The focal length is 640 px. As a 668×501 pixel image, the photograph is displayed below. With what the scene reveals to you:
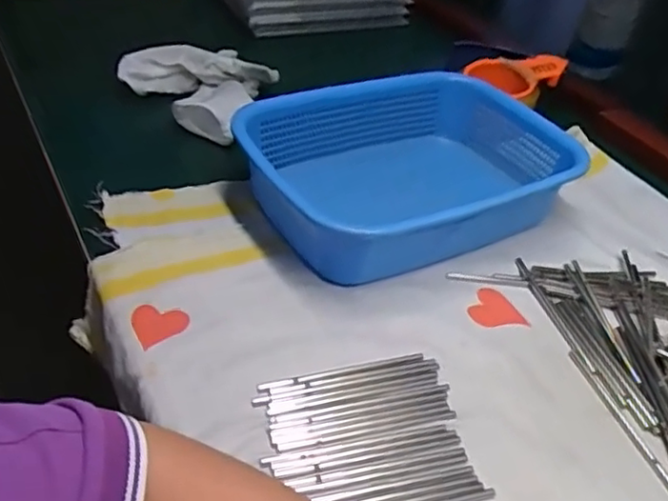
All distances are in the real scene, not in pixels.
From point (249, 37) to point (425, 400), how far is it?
0.62 meters

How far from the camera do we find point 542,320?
503 mm

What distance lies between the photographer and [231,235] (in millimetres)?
537

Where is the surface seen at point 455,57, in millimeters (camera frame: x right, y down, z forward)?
(141, -224, 743)

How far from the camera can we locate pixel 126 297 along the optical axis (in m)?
0.46

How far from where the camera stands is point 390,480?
381 millimetres

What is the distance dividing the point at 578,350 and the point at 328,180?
29.7 cm

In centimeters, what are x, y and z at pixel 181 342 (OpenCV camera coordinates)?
(-10.5, 6.3, 44.1)

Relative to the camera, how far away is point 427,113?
26.65 inches

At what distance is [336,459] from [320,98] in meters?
0.35

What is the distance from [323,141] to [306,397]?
0.976 feet

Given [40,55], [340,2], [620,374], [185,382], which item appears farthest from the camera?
[340,2]

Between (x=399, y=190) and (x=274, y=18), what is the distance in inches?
13.28

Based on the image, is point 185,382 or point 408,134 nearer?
point 185,382

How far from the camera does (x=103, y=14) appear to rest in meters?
0.96

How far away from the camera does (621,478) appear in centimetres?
40.1

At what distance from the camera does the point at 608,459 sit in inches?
16.18

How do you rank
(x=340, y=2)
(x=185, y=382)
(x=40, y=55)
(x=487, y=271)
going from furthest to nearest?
(x=340, y=2) > (x=40, y=55) > (x=487, y=271) > (x=185, y=382)

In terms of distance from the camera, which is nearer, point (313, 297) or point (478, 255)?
point (313, 297)

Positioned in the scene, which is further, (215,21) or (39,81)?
(215,21)

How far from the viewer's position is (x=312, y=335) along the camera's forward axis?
45.5 cm

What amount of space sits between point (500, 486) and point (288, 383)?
14.6 cm

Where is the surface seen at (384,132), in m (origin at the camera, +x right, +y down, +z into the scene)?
(0.053, -0.123, 0.669)
